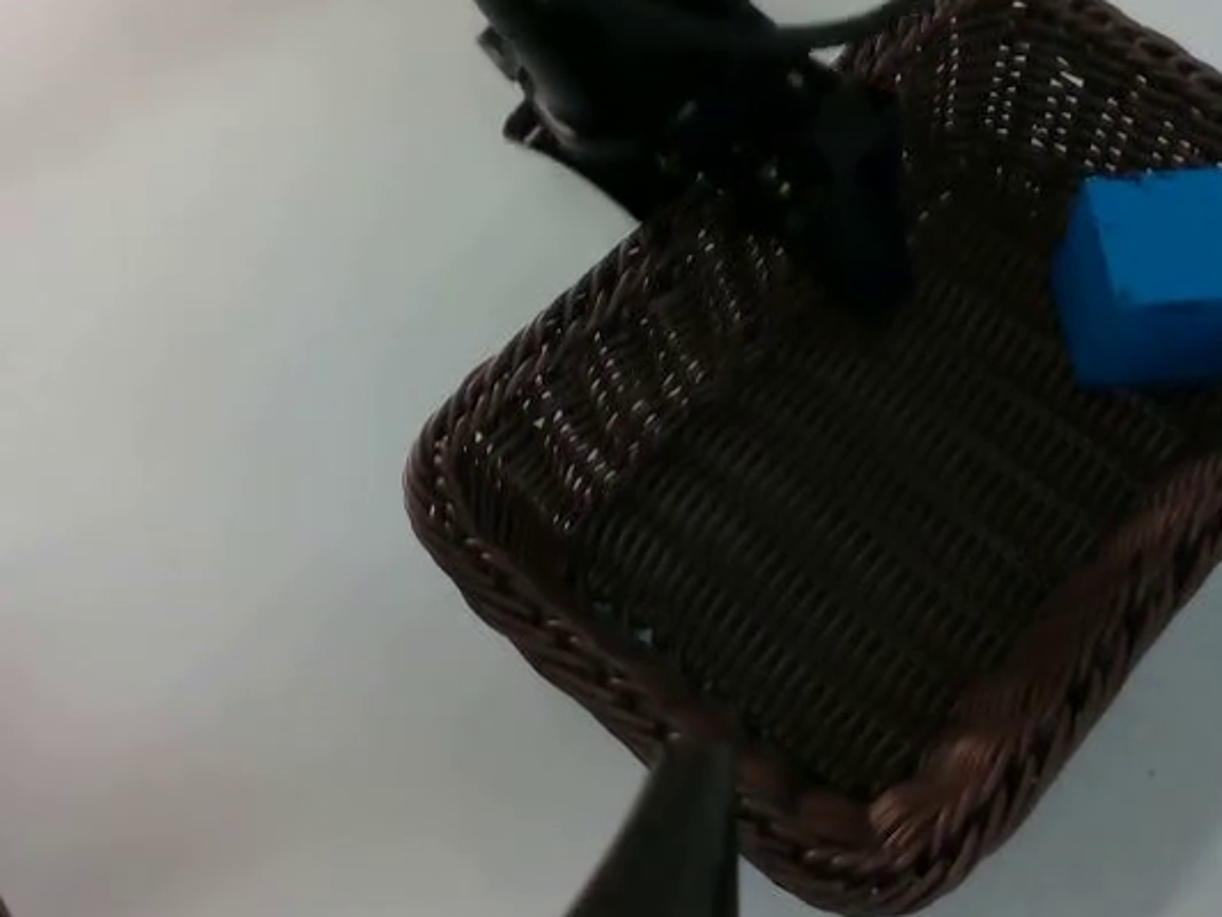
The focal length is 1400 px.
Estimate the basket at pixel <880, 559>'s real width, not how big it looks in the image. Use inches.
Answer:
7.2 inches
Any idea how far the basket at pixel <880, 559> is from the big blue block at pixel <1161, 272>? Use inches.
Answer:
4.8 inches
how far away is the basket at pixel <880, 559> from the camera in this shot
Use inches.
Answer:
17.4 inches
